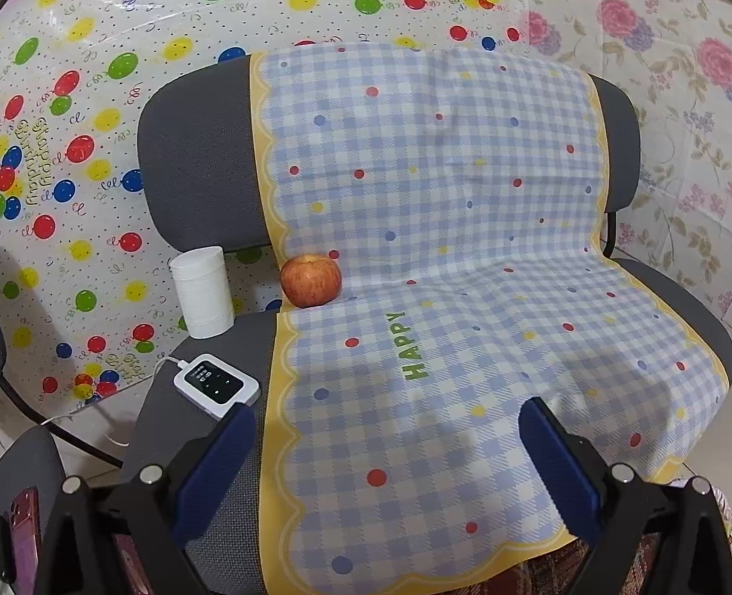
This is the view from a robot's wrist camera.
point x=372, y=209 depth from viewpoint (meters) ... 0.432
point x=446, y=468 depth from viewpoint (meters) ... 0.228
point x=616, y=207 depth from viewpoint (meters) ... 0.480
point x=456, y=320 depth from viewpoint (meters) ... 0.367
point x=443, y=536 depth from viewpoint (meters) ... 0.187
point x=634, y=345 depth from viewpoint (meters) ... 0.308
